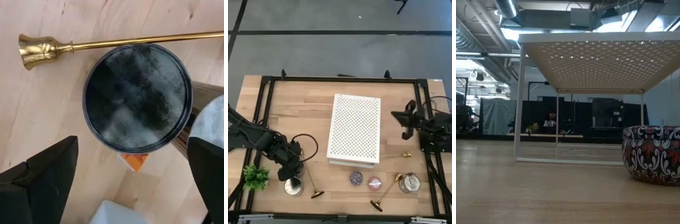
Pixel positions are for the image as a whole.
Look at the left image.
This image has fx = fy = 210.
For a 5 centimetres opening, is the dark round tin @ 137,97 narrow enough?
(A) Yes
(B) No
B
For my depth test, please say which of the dark round tin @ 137,97 and the gold holder @ 155,37 is the farther object.
(A) the dark round tin
(B) the gold holder
B
